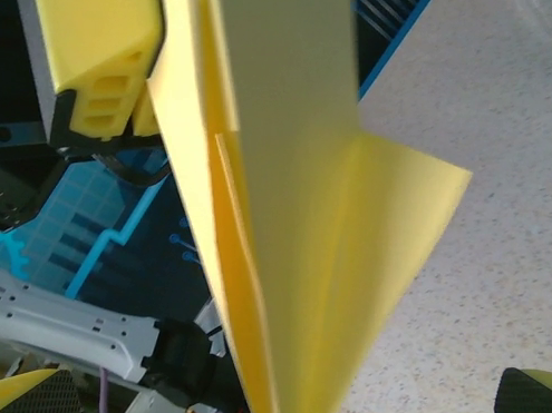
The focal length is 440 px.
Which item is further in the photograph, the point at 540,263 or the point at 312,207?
the point at 540,263

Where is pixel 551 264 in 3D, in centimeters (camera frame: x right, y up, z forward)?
(20.6, -4.3, 32.0)

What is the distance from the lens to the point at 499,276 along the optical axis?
0.351 metres

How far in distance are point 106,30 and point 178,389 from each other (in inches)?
17.95

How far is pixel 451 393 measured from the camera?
13.02 inches

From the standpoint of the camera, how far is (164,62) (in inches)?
4.71

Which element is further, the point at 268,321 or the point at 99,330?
the point at 99,330

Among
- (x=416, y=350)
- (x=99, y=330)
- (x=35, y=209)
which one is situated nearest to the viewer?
(x=35, y=209)

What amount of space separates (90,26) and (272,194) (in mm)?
69

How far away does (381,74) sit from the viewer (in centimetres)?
74.4

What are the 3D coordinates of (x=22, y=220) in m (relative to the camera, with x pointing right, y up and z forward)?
(-0.174, -0.010, 0.300)

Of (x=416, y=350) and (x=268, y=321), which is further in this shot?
(x=416, y=350)

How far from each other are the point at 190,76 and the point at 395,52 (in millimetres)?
717

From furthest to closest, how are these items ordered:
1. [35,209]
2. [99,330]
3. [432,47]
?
1. [432,47]
2. [99,330]
3. [35,209]

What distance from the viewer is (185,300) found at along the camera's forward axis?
33.93 inches

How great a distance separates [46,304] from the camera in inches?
18.20

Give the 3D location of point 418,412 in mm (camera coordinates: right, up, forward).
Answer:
(117, -169, 345)

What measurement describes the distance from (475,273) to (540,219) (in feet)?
0.220

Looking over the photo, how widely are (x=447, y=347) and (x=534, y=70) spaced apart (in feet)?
0.971

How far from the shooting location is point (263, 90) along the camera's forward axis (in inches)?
3.90

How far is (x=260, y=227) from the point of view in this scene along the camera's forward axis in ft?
0.321

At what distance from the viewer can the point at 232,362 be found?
0.545 meters

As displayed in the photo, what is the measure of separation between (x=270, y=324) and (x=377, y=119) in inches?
24.20
